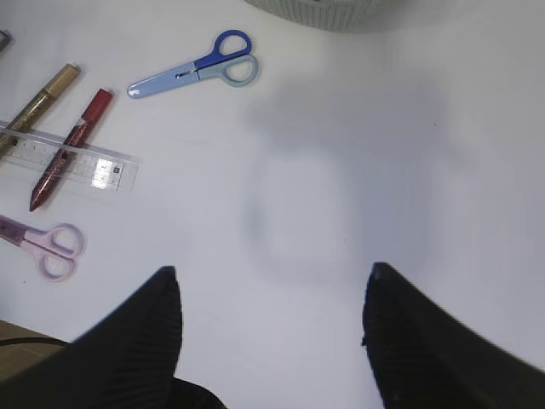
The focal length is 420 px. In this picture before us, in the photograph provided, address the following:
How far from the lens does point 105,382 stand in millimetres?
69

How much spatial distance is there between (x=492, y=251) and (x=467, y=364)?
32.9 centimetres

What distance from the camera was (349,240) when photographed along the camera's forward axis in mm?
372

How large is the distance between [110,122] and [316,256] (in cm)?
23.0

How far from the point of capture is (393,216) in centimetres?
36.9

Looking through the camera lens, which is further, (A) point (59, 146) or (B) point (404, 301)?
(A) point (59, 146)

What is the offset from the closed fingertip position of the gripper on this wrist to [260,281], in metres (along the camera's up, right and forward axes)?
(-0.059, -0.012, 0.258)

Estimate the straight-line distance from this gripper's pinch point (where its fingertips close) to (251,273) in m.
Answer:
0.26

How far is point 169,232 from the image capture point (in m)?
0.39

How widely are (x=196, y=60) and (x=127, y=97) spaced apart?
0.246ft

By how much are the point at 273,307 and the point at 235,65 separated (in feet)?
0.73

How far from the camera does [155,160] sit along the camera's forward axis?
392mm

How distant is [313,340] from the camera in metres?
0.37

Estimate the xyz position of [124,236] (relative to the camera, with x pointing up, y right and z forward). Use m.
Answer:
(-0.045, -0.140, 0.392)

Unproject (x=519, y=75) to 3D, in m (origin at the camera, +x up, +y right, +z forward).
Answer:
(0.097, 0.212, 0.363)

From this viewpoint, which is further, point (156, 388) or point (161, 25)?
point (161, 25)

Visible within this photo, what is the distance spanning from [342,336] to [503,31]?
0.989 feet

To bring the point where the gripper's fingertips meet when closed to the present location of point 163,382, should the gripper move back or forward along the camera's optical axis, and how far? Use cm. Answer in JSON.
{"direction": "back", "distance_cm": 1.9}

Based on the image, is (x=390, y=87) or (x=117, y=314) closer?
(x=117, y=314)

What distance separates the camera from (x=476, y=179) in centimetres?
36.4

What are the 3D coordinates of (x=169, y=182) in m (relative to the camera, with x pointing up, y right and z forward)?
(0.005, -0.098, 0.390)

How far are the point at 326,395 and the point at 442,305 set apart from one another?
0.421 ft

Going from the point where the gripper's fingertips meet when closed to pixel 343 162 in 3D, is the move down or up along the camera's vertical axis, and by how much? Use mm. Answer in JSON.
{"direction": "up", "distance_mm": 49}

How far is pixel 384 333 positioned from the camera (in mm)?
102

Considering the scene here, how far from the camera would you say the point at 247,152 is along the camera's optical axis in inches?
15.12
